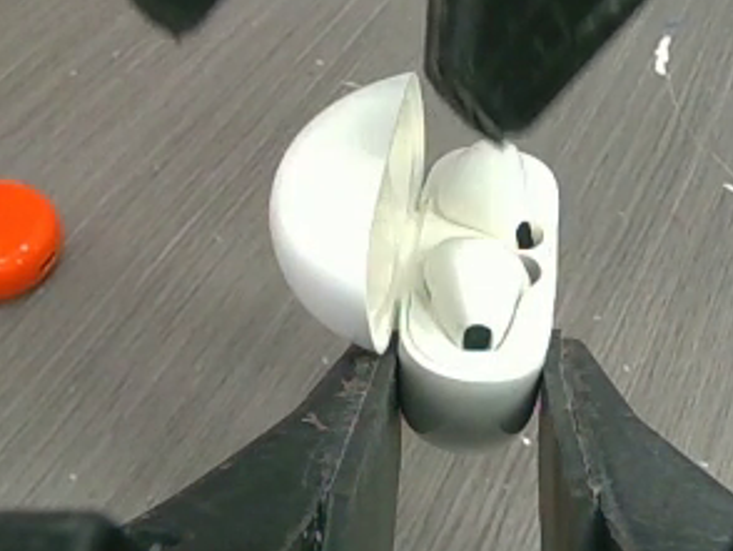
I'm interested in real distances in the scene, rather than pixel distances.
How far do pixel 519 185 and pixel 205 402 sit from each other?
0.709 feet

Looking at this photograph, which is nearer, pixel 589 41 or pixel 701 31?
pixel 589 41

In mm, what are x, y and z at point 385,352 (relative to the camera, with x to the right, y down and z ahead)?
(3, 10, 132)

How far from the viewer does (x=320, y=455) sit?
0.097 m

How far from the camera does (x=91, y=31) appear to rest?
46.3 centimetres

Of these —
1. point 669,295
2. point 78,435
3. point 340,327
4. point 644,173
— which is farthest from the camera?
point 644,173

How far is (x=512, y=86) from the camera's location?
9.3cm

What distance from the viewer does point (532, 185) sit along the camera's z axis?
0.480ft

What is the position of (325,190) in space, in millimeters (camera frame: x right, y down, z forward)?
(-5, -11, 128)

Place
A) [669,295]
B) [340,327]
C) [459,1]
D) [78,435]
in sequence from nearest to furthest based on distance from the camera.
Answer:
[459,1], [340,327], [78,435], [669,295]

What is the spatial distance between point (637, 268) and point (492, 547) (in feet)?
0.433

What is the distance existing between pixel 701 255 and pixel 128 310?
0.221 meters

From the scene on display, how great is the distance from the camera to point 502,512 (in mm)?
313

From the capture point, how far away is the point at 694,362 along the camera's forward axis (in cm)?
34.9

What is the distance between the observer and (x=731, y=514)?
0.078 m

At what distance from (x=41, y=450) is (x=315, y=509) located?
0.265 m

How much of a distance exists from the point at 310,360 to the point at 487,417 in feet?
0.740

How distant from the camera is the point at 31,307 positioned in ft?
1.190

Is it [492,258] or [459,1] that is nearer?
[459,1]

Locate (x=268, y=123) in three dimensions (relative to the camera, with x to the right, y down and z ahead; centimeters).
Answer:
(-4.1, -6.6, 42.6)

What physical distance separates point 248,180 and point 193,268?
0.049 meters

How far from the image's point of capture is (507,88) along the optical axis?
93 mm

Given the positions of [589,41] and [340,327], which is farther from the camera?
[340,327]
